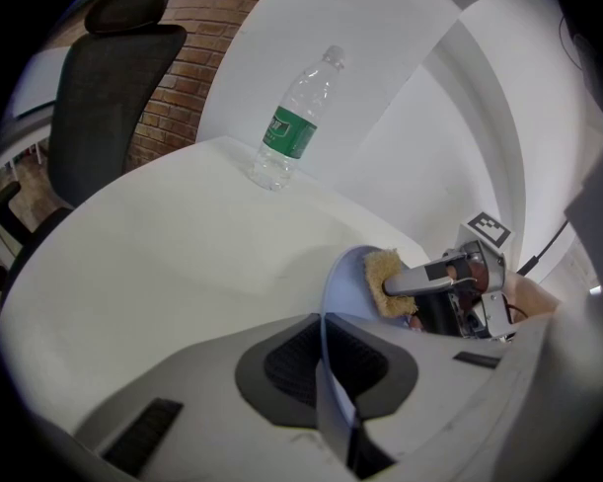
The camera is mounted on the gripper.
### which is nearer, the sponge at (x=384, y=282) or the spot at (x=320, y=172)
The sponge at (x=384, y=282).

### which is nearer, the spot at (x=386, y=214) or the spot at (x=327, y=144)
The spot at (x=327, y=144).

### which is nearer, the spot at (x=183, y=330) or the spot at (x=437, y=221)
The spot at (x=183, y=330).

